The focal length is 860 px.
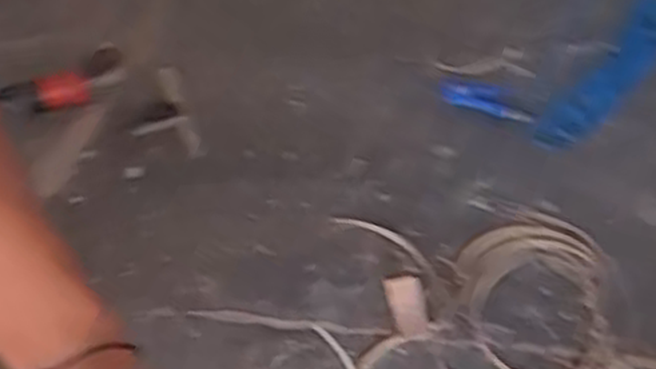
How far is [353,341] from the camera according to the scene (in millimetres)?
1240

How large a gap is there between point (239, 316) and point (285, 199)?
26.1 centimetres

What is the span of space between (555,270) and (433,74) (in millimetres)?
580

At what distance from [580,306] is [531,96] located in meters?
0.46

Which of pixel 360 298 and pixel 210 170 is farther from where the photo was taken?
pixel 210 170

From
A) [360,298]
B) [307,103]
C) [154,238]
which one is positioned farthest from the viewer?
[307,103]

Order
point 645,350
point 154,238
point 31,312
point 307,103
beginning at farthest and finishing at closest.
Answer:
point 307,103
point 154,238
point 645,350
point 31,312

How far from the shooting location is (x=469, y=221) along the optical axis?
1.43 m

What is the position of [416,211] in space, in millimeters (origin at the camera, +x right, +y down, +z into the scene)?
(152, 47, 1471)

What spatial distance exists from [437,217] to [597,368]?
40.3 centimetres

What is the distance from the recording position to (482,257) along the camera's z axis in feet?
4.38

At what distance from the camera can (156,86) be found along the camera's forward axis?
1840mm

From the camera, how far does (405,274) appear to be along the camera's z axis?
1.31 metres

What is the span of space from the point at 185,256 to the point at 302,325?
10.07 inches

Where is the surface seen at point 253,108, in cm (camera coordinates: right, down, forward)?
(-14.3, -14.5, 167.1)

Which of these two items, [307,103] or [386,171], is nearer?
[386,171]

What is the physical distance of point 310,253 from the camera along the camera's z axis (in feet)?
4.55

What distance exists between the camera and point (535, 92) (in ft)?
5.14

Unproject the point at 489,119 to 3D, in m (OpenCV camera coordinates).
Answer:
(0.307, -0.123, 1.624)

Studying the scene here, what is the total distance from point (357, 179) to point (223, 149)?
26.6 centimetres

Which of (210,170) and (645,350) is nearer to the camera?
(645,350)

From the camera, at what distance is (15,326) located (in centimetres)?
41.6

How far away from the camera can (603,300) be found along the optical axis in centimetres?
125.9
